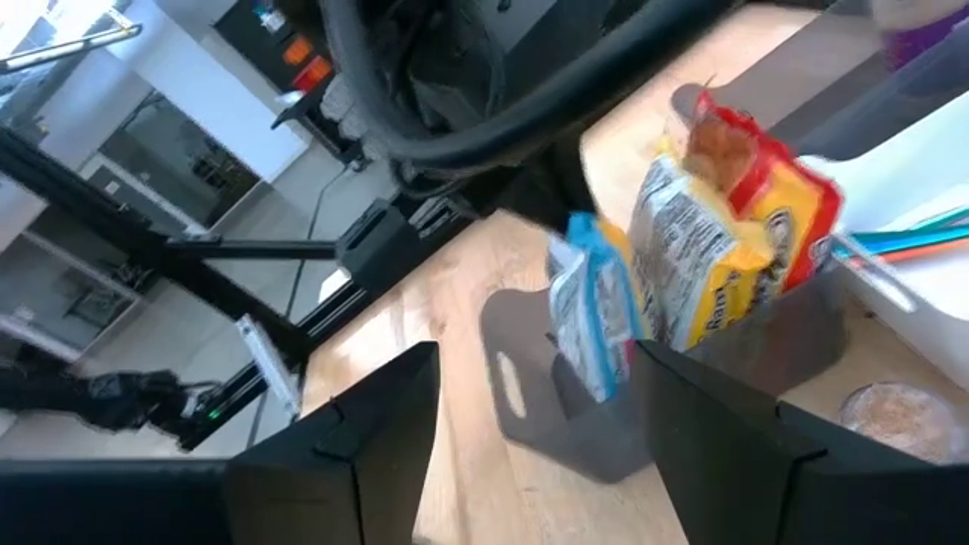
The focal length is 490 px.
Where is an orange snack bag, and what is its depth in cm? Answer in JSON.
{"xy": [778, 194], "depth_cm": 22.3}
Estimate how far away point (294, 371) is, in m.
0.696
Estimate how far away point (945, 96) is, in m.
0.256
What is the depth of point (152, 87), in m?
4.495
